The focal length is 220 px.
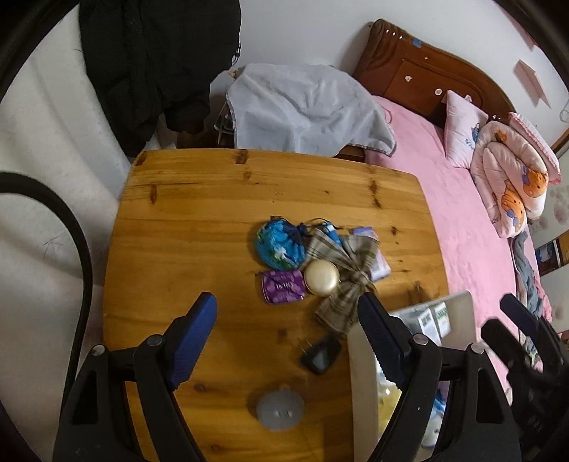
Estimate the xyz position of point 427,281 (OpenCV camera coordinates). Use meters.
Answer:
(0.276, 0.087, 0.356)

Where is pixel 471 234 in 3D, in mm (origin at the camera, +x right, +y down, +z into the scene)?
(709, -10, 611)

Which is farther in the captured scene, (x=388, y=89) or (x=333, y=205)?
(x=388, y=89)

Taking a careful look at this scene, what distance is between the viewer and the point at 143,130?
336mm

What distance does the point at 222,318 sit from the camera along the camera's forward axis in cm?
27.1

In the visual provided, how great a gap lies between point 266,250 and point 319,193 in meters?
0.150

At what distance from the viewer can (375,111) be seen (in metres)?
0.583

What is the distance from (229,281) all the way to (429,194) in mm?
684

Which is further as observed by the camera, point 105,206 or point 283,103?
point 283,103

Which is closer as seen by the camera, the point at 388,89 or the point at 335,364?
the point at 335,364

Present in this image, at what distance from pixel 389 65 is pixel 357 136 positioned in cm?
43.2

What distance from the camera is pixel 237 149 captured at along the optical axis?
1.248 feet

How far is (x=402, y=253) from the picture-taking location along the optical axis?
36.7 centimetres

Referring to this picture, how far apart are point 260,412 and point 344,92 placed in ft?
2.667

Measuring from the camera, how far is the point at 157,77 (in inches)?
10.28

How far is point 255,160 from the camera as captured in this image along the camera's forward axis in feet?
1.240

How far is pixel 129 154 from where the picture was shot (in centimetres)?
34.5

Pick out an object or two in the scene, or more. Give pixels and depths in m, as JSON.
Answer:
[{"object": "round case", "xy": [322, 277], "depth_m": 0.299}, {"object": "bow", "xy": [346, 273], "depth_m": 0.309}]
